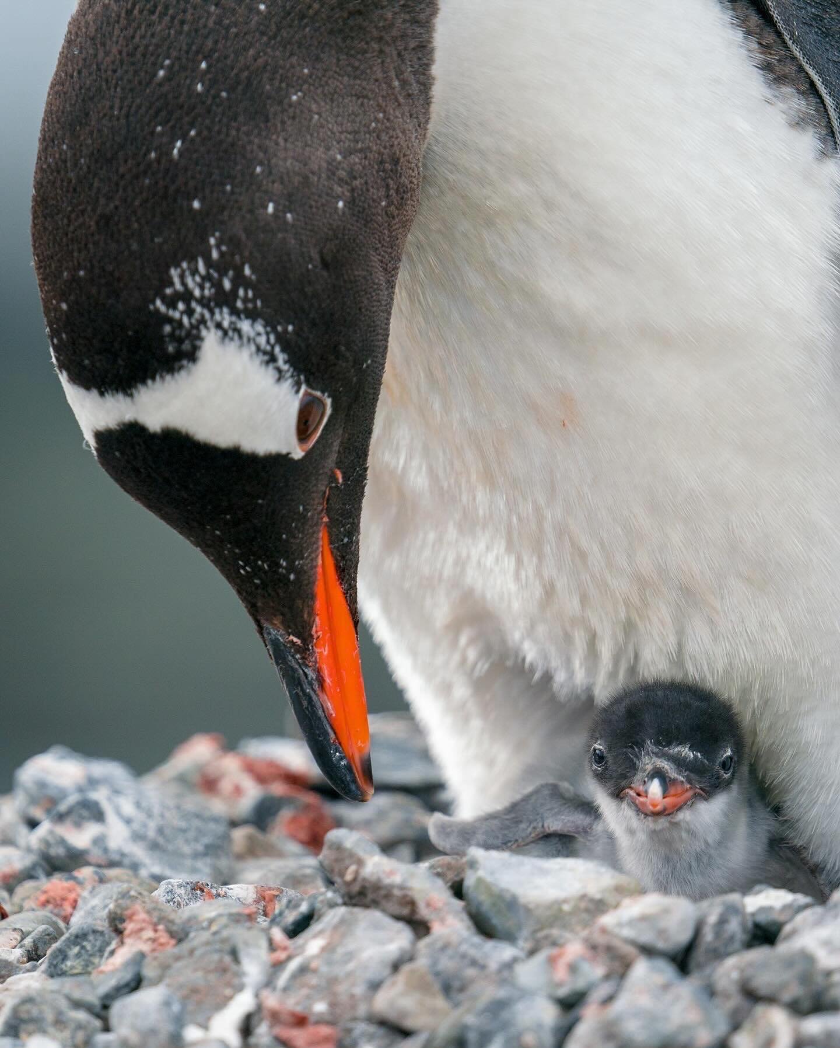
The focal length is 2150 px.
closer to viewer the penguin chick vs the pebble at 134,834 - The penguin chick
